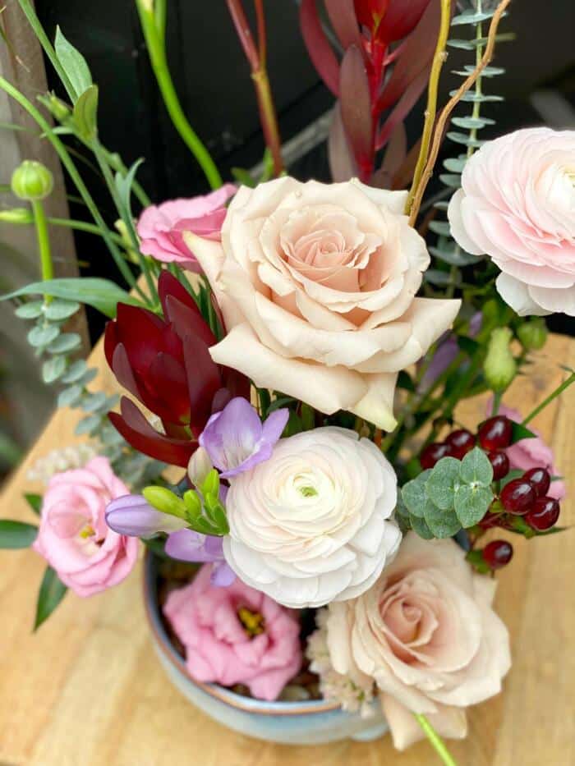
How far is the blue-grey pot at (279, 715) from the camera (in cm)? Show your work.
Endpoints: (143, 568), (385, 734)
Real size ≈ 16.2 cm
Size in pixels = √((385 - 143)² + (734 - 568)²) = 293 px
Focal length ≈ 820 px
Depth = focal length · real size / size in pixels = 820 · 16.2 / 293 = 45.3 cm
